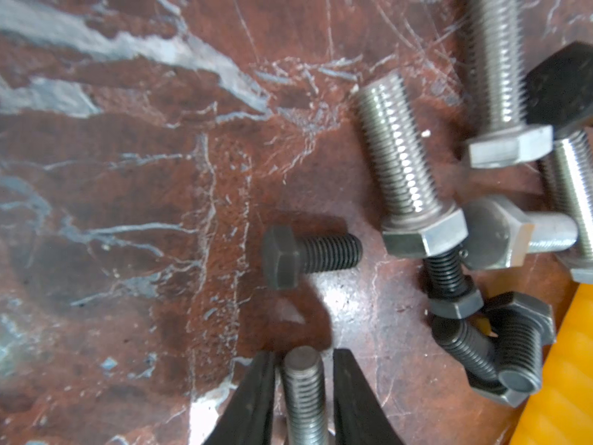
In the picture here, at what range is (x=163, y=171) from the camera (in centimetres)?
7.4

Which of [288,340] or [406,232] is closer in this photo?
[406,232]

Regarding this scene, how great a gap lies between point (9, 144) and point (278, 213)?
71 millimetres

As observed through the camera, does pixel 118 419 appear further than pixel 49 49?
Yes

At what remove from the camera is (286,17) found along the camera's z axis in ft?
0.23

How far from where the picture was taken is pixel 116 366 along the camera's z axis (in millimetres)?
86

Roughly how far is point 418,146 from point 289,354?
0.268 feet

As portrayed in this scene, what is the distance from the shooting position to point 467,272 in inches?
4.24

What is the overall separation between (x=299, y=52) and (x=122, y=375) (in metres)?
0.11

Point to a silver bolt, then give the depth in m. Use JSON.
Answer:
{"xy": [302, 392], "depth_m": 0.090}

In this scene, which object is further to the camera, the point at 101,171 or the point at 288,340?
the point at 288,340

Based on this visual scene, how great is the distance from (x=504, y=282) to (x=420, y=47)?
0.10m

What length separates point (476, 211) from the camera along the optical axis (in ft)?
0.29

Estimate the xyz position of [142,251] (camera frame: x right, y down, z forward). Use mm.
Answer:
(-47, 8, 78)

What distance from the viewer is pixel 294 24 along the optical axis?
7.1 cm

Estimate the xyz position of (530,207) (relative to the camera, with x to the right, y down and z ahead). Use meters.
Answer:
(0.103, -0.006, 0.107)

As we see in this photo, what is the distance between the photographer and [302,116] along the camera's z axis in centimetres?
7.8

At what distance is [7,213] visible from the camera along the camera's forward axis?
69 mm
